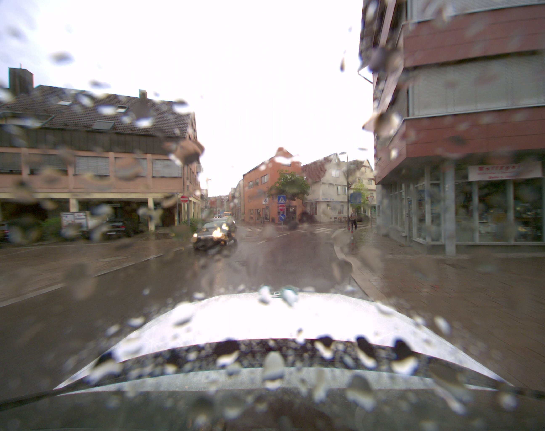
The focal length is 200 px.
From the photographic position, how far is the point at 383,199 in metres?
13.2

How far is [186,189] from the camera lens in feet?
60.1

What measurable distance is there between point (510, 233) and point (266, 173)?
30631 millimetres

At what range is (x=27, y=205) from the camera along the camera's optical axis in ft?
60.7

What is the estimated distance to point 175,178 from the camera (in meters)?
17.8

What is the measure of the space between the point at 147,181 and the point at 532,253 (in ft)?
73.3

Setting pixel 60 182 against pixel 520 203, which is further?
pixel 60 182

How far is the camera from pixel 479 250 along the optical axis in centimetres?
695

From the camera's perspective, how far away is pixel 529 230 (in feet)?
22.6

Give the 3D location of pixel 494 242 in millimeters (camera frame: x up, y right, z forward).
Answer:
(-935, 7419, 6931)

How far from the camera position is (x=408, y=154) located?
6561 mm

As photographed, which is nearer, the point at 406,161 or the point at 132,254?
the point at 406,161

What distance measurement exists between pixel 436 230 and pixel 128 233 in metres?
18.7

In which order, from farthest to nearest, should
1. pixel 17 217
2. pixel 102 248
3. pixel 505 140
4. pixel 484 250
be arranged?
pixel 17 217, pixel 102 248, pixel 484 250, pixel 505 140

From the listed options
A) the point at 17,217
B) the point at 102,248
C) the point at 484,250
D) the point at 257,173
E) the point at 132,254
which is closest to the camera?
the point at 484,250

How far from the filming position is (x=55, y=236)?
14322mm

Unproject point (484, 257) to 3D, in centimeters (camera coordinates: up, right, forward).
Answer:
(-140, 676, 662)

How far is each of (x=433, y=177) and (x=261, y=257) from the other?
689cm

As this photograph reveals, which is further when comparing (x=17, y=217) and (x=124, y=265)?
(x=17, y=217)

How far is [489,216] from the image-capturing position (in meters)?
7.19

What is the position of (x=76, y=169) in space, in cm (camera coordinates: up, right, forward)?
(354, -1599, 1627)

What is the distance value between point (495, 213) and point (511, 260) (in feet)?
6.10

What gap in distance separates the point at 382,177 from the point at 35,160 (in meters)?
24.7
